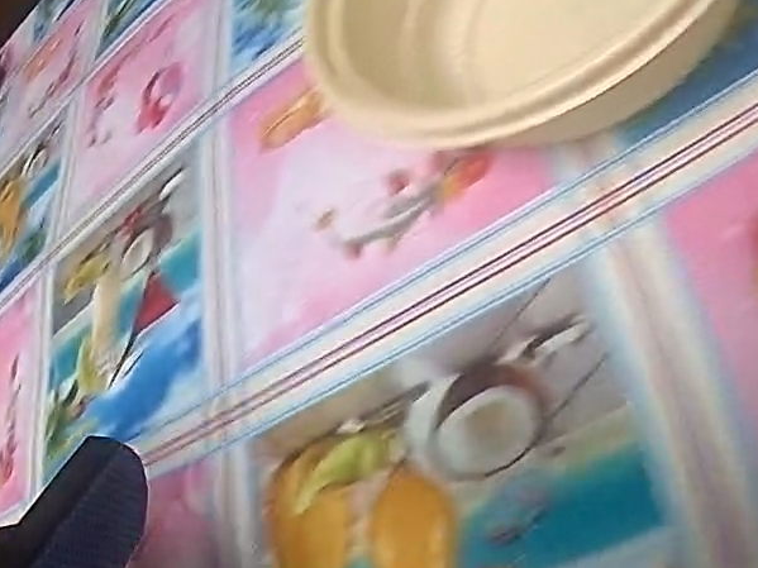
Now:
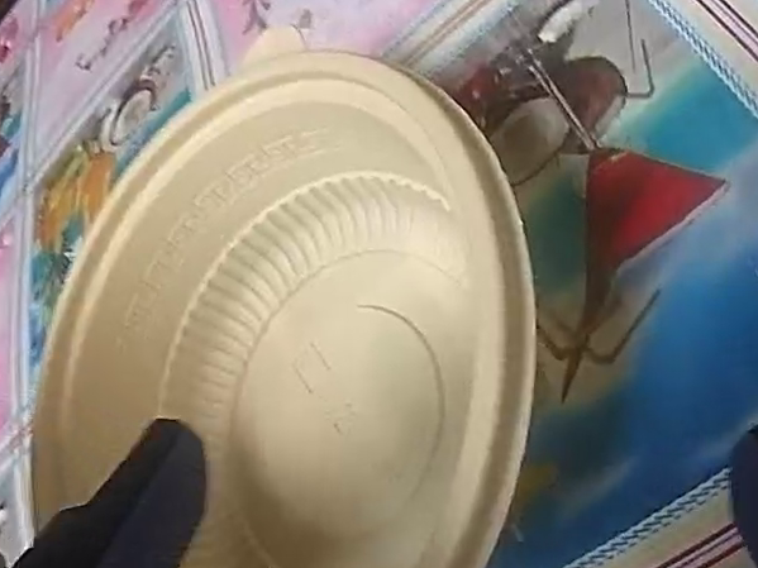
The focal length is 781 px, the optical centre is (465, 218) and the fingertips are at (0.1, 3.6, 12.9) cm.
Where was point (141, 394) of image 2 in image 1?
[398, 3]
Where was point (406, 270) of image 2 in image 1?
out of view
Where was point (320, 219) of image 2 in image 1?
out of view
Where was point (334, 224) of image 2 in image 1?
out of view
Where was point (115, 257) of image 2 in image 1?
out of view
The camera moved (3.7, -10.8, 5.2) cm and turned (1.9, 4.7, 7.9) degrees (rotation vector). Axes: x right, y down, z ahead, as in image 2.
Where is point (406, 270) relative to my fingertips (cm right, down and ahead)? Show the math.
Match in image 1: out of view, so can't triangulate
Estimated depth ≈ 18.5 cm
Right of the camera = (x − centre x) × depth / focal length = (406 − 465) × 18.5 / 781 = -1.4 cm
Down from the camera = (y − centre y) × depth / focal length = (270 − 218) × 18.5 / 781 = 1.2 cm
Offset = (right, down, depth) − fingertips = (-1.4, 1.2, 18.5) − (0.1, 3.6, 12.9) = (-1.5, -2.4, 5.6) cm
Between the fingers? no
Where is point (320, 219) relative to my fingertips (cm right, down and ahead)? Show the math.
Match in image 1: out of view, so can't triangulate
Estimated depth ≈ 19.5 cm
Right of the camera = (x − centre x) × depth / focal length = (320 − 465) × 19.5 / 781 = -3.6 cm
Down from the camera = (y − centre y) × depth / focal length = (219 − 218) × 19.5 / 781 = 0.0 cm
Offset = (right, down, depth) − fingertips = (-3.6, 0.0, 19.5) − (0.1, 3.6, 12.9) = (-3.7, -3.6, 6.6) cm
Between the fingers? no
